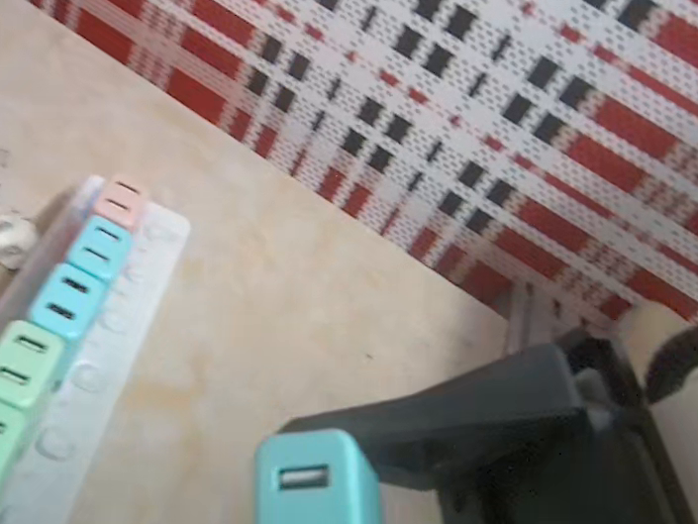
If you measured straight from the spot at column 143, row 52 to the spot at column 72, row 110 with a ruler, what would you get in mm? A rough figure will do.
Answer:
174 mm.
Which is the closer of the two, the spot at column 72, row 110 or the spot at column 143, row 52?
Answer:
The spot at column 72, row 110.
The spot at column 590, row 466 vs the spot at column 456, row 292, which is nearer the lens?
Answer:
The spot at column 590, row 466.
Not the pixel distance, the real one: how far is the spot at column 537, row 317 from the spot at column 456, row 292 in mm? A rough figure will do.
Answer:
87 mm.
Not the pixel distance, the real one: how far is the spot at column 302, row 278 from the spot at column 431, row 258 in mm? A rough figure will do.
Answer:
217 mm.
